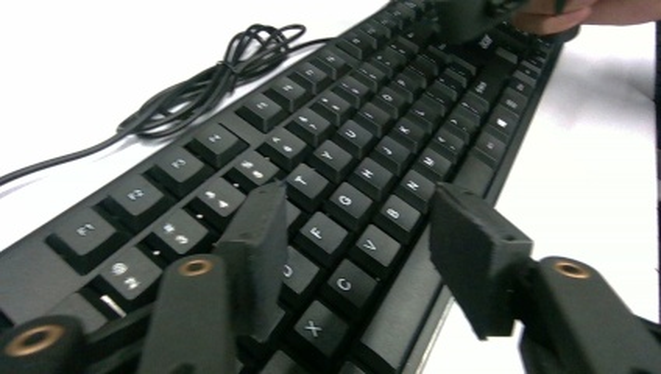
1. How far back from the lens is the surface at (x=323, y=94), in mm? Leave out the unit.
178
2. I want to know how far the surface at (x=39, y=58) is from the surface at (x=519, y=106). (Unit: mm) Leave out the unit.
275
3. Estimate the camera's range to the surface at (x=122, y=70). (Unit: mm) Leave out the unit.
185
4. Is the surface at (x=296, y=206) more remote from the camera than the surface at (x=39, y=58)? Answer yes or no.
No.
5. distance from the surface at (x=396, y=25) to the surface at (x=296, y=206), in mm? Leave out the unit.
162
6. Which of the surface at (x=519, y=106) and the surface at (x=94, y=320) is at the greater distance from the camera?
surface at (x=519, y=106)
7. Give me the depth of the surface at (x=396, y=25). (Unit: mm) Leave out the unit.
231
